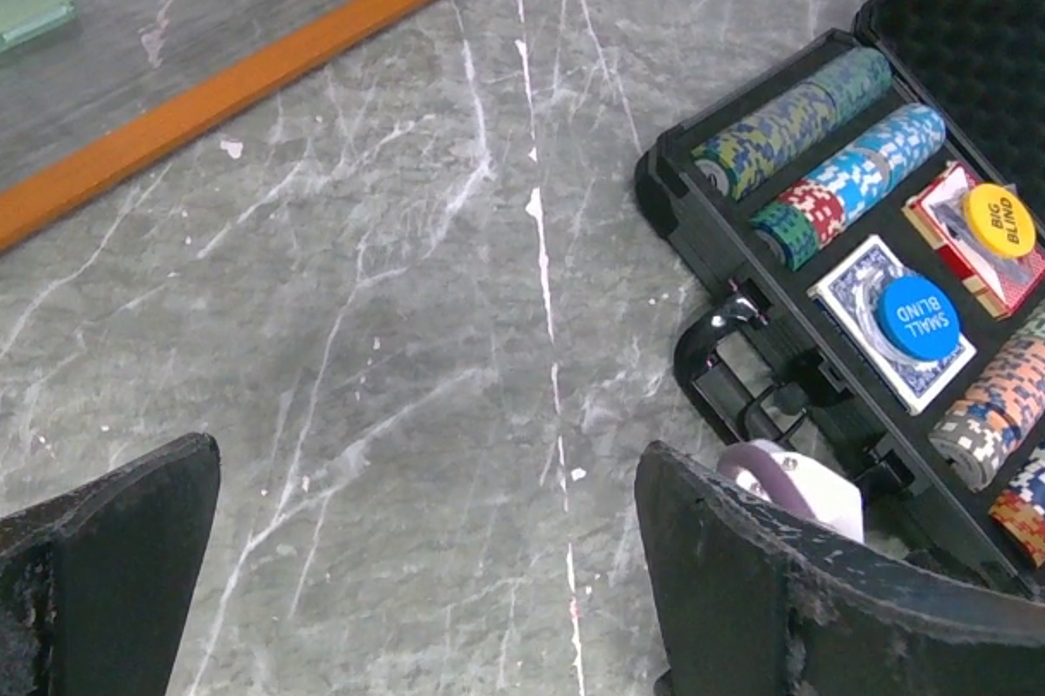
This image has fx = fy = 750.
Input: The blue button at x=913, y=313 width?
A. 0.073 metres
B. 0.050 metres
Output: B
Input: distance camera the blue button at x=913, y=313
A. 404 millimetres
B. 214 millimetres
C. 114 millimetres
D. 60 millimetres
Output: A
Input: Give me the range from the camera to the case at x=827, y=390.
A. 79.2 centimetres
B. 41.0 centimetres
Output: B
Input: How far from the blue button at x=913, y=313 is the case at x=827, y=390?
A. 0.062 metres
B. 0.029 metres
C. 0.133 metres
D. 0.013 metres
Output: A
